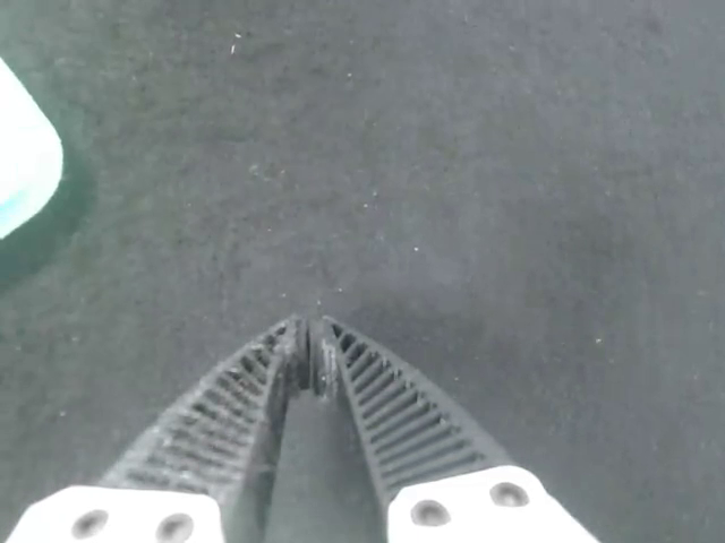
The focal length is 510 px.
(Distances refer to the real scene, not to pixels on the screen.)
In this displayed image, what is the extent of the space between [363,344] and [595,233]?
0.101 metres

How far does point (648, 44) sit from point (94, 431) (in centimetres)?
23.0

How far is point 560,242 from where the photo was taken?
171mm

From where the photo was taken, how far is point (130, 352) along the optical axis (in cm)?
14.6

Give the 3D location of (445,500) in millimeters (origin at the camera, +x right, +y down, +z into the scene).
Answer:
(13, 34, 75)

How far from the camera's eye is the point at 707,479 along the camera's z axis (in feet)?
0.517

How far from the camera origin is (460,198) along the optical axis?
17.0 cm

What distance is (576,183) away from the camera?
17.7 cm

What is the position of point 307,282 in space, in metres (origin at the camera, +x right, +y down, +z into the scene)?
(-0.015, 0.006, 0.158)

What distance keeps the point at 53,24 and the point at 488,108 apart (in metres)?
0.148

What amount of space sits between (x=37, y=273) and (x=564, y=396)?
16.0 centimetres

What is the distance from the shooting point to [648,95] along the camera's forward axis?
19.0cm

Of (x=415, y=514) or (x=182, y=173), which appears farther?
(x=182, y=173)

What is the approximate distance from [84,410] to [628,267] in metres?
0.172

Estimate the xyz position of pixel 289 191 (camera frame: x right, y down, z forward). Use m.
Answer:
(-0.021, -0.023, 0.164)

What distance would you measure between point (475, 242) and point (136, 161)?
0.110 metres

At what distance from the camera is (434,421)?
0.309 feet

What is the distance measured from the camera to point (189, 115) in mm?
167

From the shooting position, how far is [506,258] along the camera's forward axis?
167 mm

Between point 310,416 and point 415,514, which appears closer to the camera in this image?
point 415,514

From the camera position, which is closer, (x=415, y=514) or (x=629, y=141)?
(x=415, y=514)
